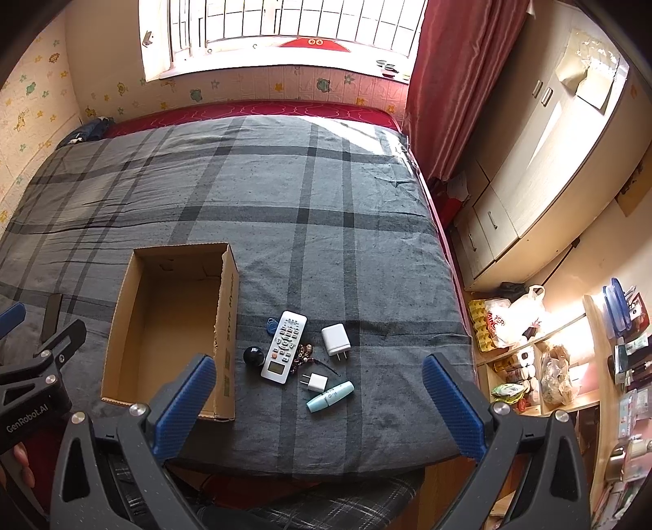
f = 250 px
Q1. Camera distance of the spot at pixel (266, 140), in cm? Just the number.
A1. 76.9

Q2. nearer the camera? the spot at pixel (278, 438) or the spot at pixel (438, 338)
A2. spot at pixel (278, 438)

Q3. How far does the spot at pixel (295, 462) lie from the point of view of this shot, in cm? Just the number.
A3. 35.3

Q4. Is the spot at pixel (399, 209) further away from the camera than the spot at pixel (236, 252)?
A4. Yes.

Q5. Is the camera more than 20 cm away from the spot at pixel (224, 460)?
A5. Yes.

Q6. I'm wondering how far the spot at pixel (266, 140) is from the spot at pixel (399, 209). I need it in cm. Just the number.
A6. 51.9

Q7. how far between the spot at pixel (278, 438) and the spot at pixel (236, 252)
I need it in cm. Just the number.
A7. 40.2

